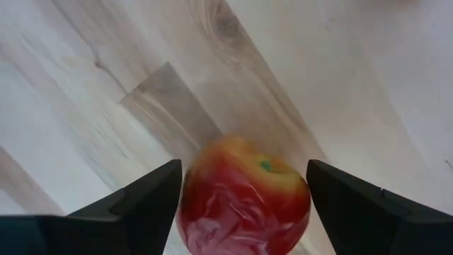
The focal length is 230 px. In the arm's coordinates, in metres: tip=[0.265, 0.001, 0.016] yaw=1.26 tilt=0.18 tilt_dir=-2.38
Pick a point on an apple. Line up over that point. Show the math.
Apple: at (244, 194)
Going straight down, the gripper lands at: (249, 169)
Offset right in the picture ~ 0.000 m
Offset up in the picture ~ 0.002 m
Picture right, in the arm's axes = (cos(yaw), sin(yaw)) = (cos(1.26), sin(1.26)) = (0.306, 0.952)
Picture up, in the arm's axes = (-sin(yaw), cos(yaw)) = (-0.952, 0.306)
Move = offset right * picture right + offset up * picture up = 0.000 * (0.306, 0.952) + 0.002 * (-0.952, 0.306) = (-0.002, 0.001) m
Target = tip + move = (0.265, 0.001) + (-0.002, 0.001) = (0.263, 0.002) m
Distance to move = sqrt((-0.002)**2 + 0.001**2) = 0.002 m
Lined up before the move (within 0.02 m)? 0.002 < 0.02, so yes
